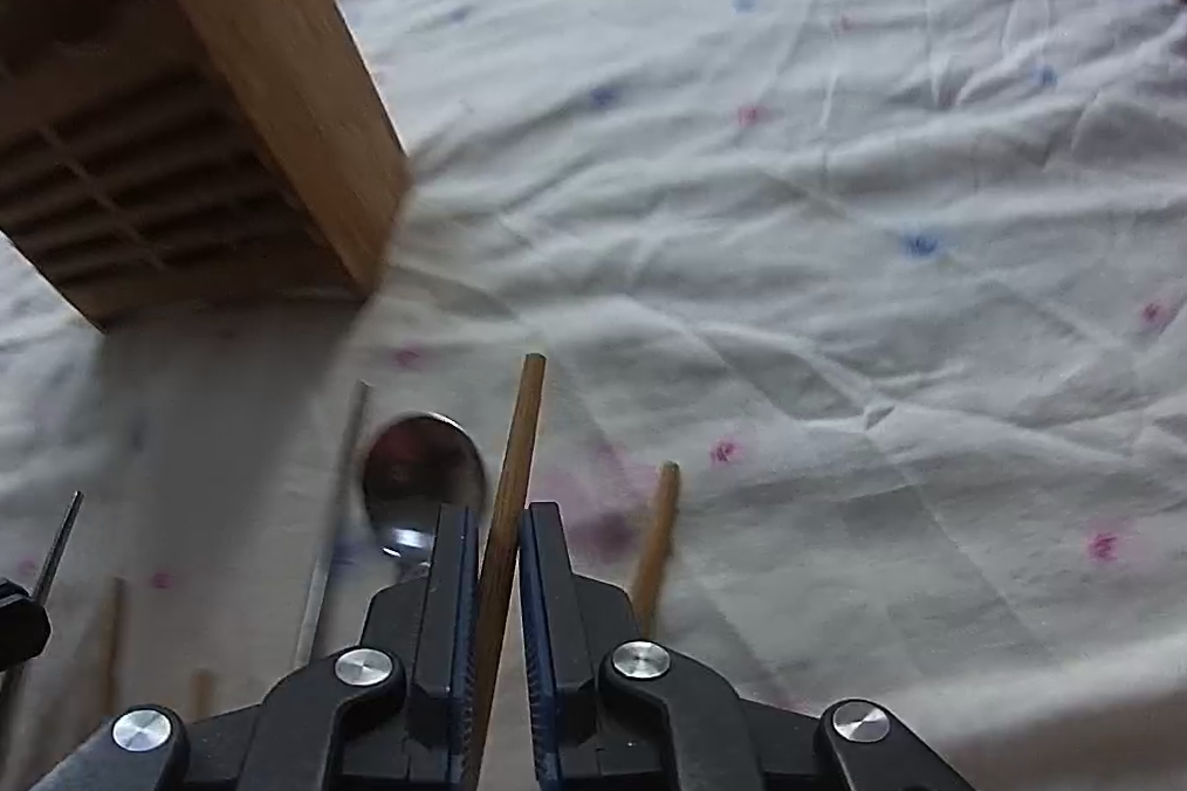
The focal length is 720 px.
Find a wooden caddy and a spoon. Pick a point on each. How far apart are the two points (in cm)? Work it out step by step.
Wooden caddy: at (165, 114), depth ≈ 18.1 cm
Spoon: at (425, 467), depth ≈ 16.8 cm
Offset across the image ≈ 12.0 cm
Depth offset = 18.1 − 16.8 = 1.3 cm
Distance = √(offset across the image² + depth offset²) = √(12.0² + 1.3²) = 12.1 cm
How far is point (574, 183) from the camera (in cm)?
23.2
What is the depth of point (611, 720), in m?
0.07
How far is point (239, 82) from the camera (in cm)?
17.3
